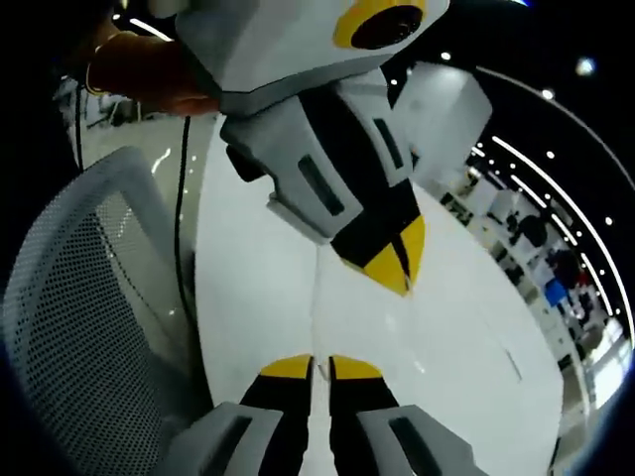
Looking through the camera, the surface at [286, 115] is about 69 millimetres away.
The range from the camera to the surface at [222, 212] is 325 millimetres.
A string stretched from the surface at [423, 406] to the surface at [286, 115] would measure 318 millimetres.
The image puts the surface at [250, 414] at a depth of 45 millimetres.
